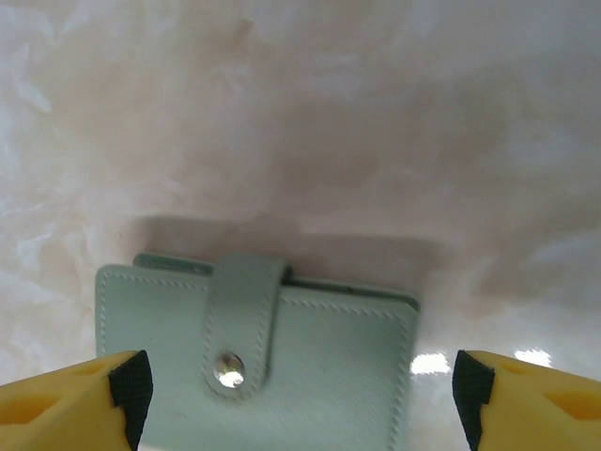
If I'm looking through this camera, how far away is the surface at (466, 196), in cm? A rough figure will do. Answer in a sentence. In camera coordinates, the surface at (466, 196) has a depth of 11cm.
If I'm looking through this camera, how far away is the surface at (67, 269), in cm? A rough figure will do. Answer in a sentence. In camera coordinates, the surface at (67, 269) has a depth of 15cm.
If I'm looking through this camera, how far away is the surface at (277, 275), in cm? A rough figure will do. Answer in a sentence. In camera coordinates, the surface at (277, 275) has a depth of 11cm.
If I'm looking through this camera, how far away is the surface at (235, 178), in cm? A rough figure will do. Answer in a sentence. In camera coordinates, the surface at (235, 178) has a depth of 13cm.
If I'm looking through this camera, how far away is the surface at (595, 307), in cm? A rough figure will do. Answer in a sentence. In camera coordinates, the surface at (595, 307) has a depth of 11cm.
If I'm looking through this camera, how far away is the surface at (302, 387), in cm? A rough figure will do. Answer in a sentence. In camera coordinates, the surface at (302, 387) has a depth of 11cm.
